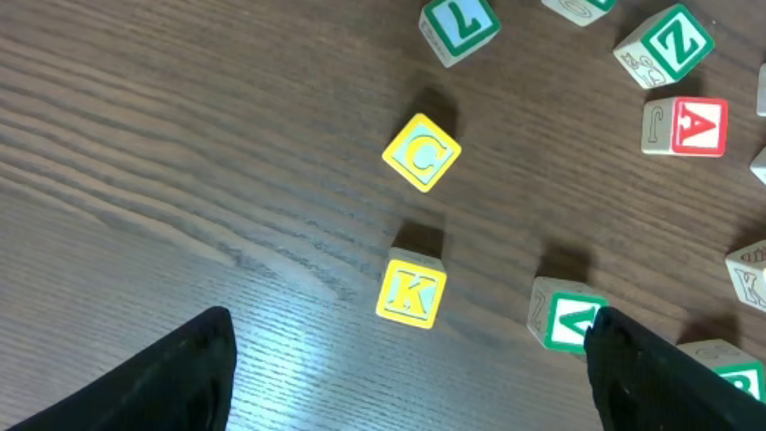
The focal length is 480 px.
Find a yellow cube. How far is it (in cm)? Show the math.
Location: (422, 152)
Edge pixels: (402, 176), (441, 130)
Apparent size = sqrt((441 - 402)**2 + (176 - 130)**2) = 60 px
Actual size ~ 3.0 cm
Depth = focal length * actual size / apparent size = 480 * 3.0 / 60 = 24.0 cm
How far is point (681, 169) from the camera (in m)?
0.277
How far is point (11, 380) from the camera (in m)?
0.264
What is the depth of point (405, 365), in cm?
27.3
